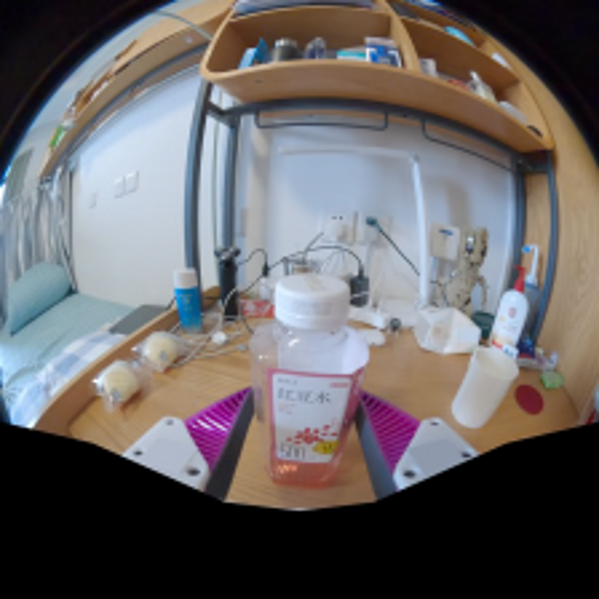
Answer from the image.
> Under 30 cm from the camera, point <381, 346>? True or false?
false
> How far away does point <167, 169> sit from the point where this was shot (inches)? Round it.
Close to 24 in.
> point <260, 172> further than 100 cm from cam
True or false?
false
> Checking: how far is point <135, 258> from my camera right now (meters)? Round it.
It's about 0.73 m away.
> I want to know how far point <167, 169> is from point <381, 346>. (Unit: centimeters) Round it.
Looks like 82 cm.
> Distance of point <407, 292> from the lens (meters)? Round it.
Approximately 0.58 m.
